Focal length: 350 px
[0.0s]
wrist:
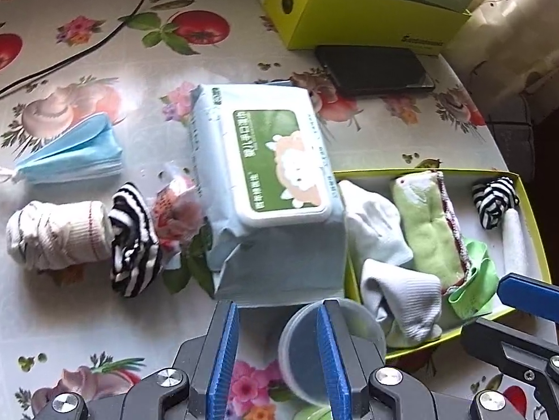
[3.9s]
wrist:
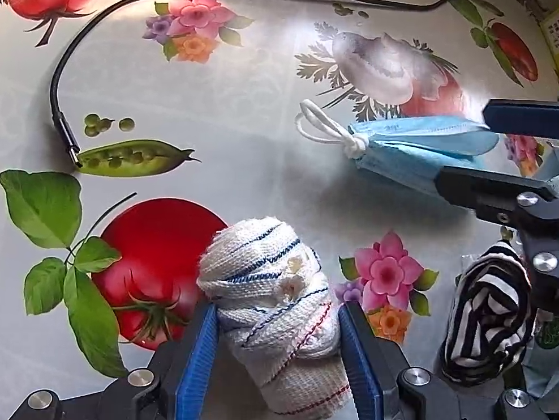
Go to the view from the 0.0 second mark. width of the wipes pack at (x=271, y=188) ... 9.3cm
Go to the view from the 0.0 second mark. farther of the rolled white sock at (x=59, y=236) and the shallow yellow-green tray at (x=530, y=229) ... The shallow yellow-green tray
